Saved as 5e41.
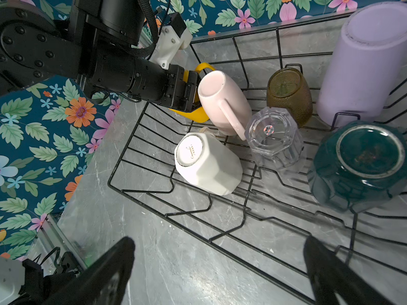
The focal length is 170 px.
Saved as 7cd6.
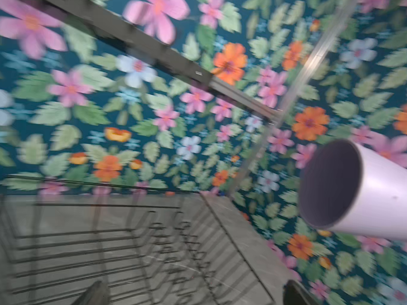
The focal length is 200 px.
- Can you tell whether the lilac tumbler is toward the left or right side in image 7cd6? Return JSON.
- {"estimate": "right"}
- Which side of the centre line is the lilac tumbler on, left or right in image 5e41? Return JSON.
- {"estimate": "right"}
